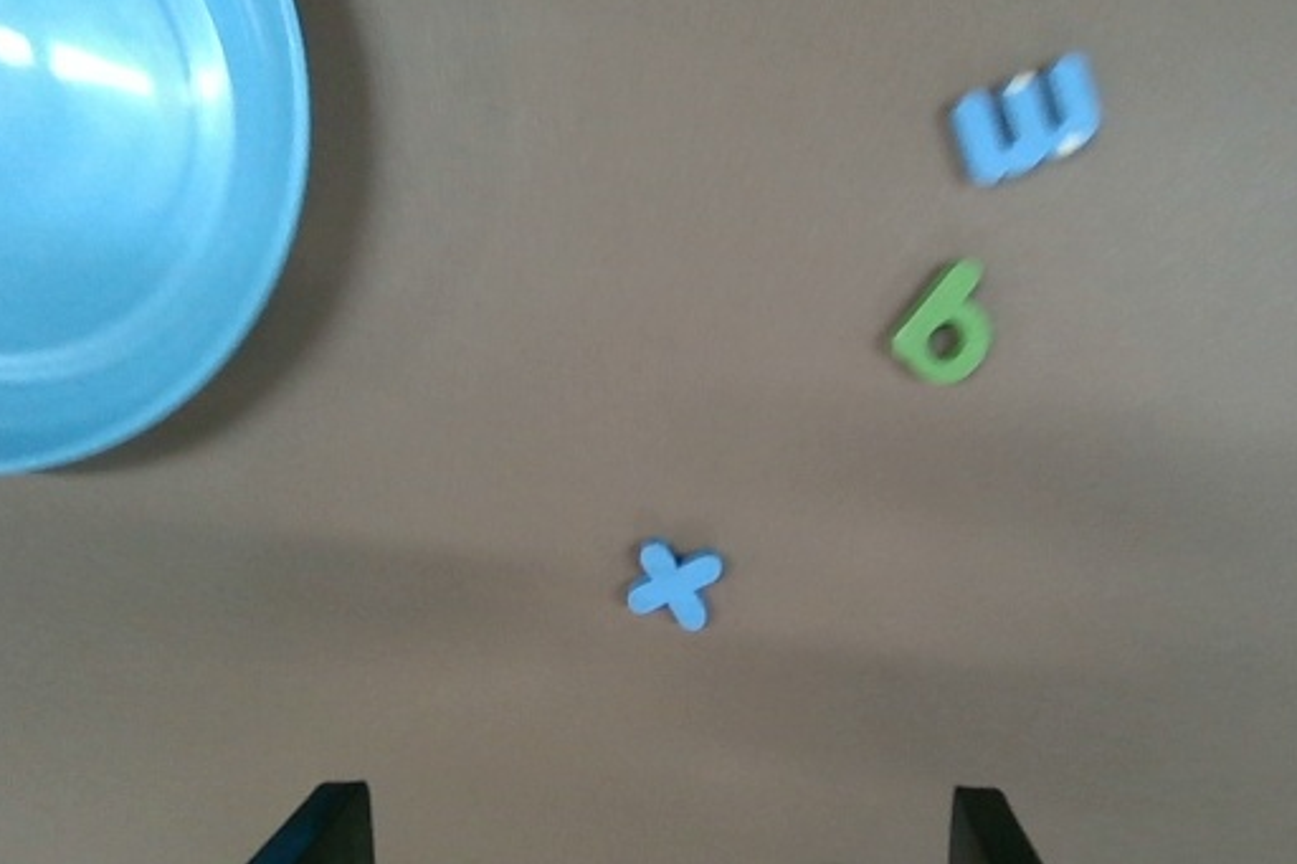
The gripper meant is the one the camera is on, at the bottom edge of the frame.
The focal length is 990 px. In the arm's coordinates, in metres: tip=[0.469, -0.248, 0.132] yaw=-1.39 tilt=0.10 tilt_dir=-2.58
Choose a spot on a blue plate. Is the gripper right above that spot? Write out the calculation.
Blue plate: pixel (56, 158)
Spot straight below the gripper: (671, 601)
Offset right in the picture ≈ -0.163 m
Offset up in the picture ≈ 0.130 m
Picture right, in the arm's axes = (cos(yaw), sin(yaw)) = (cos(-1.39), sin(-1.39)) = (0.180, -0.984)
Picture up, in the arm's axes = (-sin(yaw), cos(yaw)) = (0.984, 0.180)
Move = offset right · picture right + offset up · picture up = -0.163 · (0.180, -0.984) + 0.130 · (0.984, 0.180) = (0.099, 0.184) m
New position = tip + move = (0.469, -0.248) + (0.099, 0.184) = (0.568, -0.064) m
Length of the move = √(0.099² + 0.184²) = 0.209 m
Lined up (within 0.02 m)? 0.209 ≥ 0.02, so no
